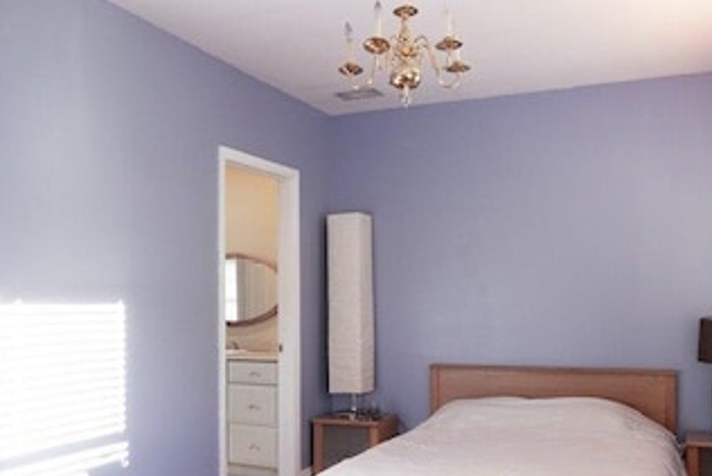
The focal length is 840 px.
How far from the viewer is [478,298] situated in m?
5.53

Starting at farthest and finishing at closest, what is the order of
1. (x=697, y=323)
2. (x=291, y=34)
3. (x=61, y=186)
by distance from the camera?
(x=697, y=323) > (x=291, y=34) > (x=61, y=186)

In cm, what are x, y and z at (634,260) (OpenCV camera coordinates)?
(165, 14, 520)

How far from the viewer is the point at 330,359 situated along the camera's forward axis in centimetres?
562

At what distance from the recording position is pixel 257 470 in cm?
549

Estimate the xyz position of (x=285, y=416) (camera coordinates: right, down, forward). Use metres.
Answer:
(-0.46, 1.14, 5.31)

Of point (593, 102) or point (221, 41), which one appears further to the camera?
point (593, 102)

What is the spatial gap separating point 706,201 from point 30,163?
148 inches

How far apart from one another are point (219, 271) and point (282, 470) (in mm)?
1542

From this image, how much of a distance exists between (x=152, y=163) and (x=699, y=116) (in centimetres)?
317

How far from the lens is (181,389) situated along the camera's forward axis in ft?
13.6

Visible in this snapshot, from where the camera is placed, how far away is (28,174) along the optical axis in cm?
320

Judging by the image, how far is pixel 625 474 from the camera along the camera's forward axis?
3470 millimetres

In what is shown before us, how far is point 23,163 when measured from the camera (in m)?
3.18

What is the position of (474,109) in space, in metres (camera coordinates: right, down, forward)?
(0.75, -0.82, 5.62)

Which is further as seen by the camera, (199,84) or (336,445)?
(336,445)

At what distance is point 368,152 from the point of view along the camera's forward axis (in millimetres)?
5896

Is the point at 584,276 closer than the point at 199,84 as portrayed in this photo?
No

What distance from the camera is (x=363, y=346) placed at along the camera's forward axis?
18.3 ft

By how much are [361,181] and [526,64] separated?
1.52m

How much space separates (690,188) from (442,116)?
157 centimetres

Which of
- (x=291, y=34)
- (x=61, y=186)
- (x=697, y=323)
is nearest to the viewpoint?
(x=61, y=186)

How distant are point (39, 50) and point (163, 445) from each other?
189cm
